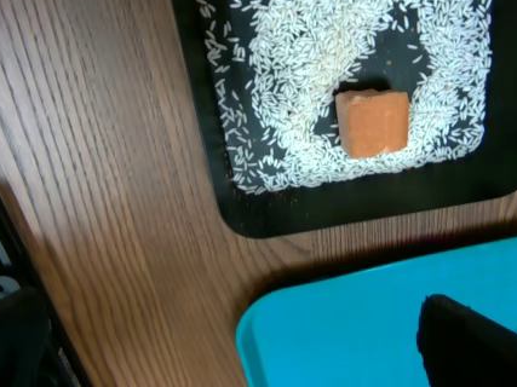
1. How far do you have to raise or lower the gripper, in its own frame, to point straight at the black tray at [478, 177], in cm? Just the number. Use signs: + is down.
4.7
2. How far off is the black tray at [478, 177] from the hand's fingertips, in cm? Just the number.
23.7
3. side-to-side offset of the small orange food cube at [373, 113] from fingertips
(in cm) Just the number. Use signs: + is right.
7.9
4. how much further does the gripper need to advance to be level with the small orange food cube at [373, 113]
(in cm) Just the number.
14.4
